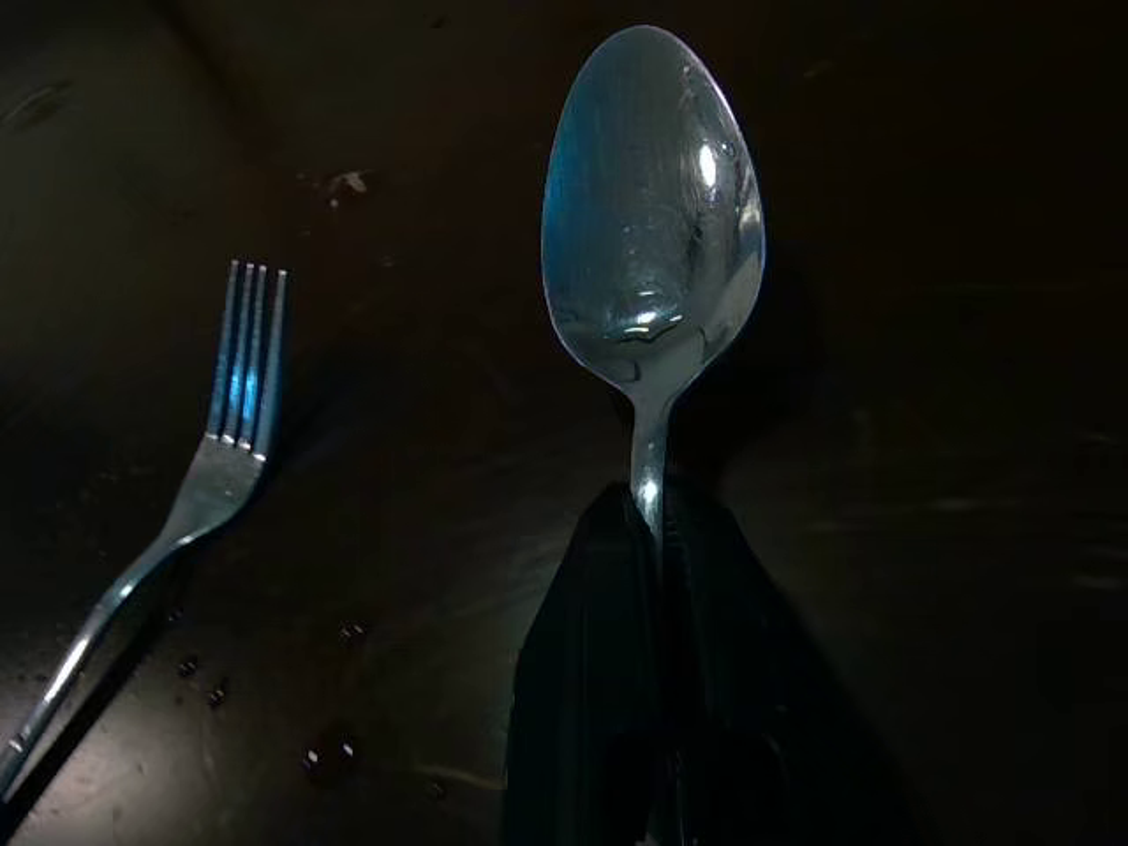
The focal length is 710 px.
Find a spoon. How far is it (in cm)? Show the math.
Position in the image: (653, 212)
Opposite edges: (543, 286), (758, 286)
Apparent size = 758 - 543 = 215 px
Physical size ~ 3.8 cm
Depth = focal length * physical size / apparent size = 710 * 3.8 / 215 = 12.5 cm
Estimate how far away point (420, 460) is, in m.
0.141
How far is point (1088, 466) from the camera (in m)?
0.104
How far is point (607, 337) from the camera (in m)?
0.122
